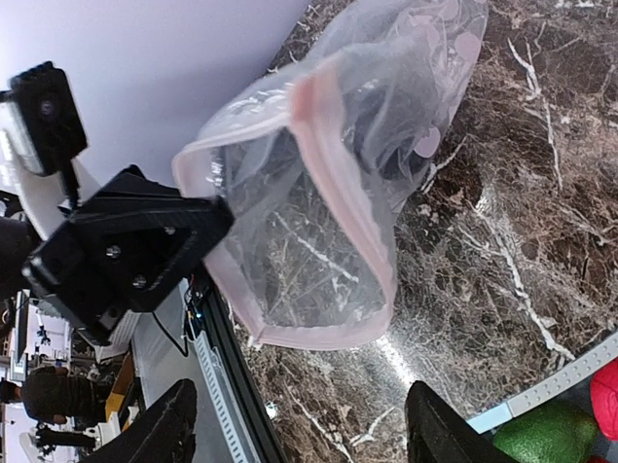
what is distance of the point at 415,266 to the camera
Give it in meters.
The point at 415,266 sits about 0.305 meters away.
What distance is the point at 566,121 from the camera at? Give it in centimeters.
It's roughly 21.5 centimeters from the lens.
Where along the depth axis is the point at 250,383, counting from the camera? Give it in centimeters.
The camera is 44.5 centimeters from the point at 250,383.
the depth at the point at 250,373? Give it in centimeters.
The camera is 44.9 centimeters from the point at 250,373.
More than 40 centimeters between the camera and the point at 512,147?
no
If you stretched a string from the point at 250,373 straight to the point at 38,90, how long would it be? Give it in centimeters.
About 43.6 centimeters apart.
